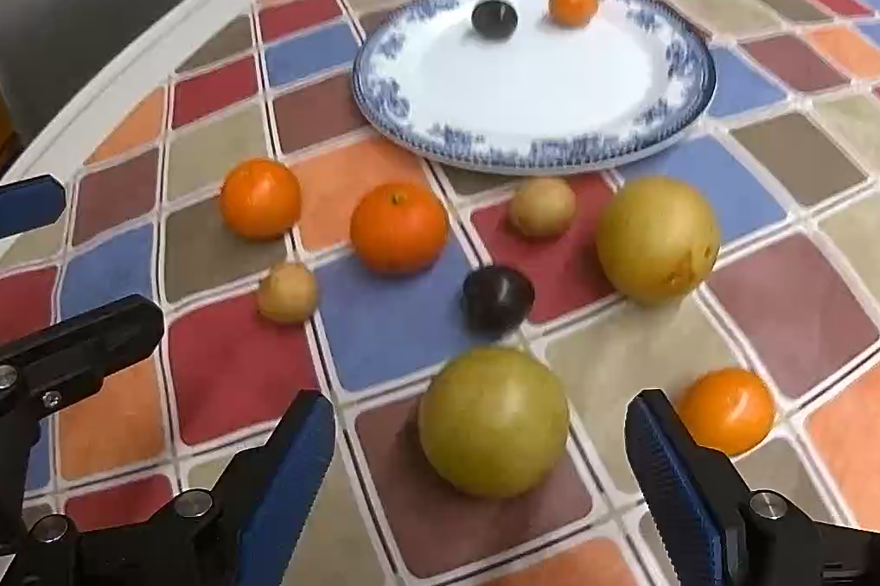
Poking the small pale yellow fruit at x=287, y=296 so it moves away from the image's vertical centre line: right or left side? Right.
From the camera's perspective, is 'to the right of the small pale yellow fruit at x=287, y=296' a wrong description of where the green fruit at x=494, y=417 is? No.
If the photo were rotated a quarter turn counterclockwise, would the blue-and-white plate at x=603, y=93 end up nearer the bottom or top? Top.
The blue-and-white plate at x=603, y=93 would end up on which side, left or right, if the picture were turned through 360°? Right.
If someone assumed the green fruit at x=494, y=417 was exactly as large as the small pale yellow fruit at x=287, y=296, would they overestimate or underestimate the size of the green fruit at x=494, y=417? Underestimate.
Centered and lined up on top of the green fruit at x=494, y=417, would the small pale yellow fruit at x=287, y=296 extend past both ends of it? No.
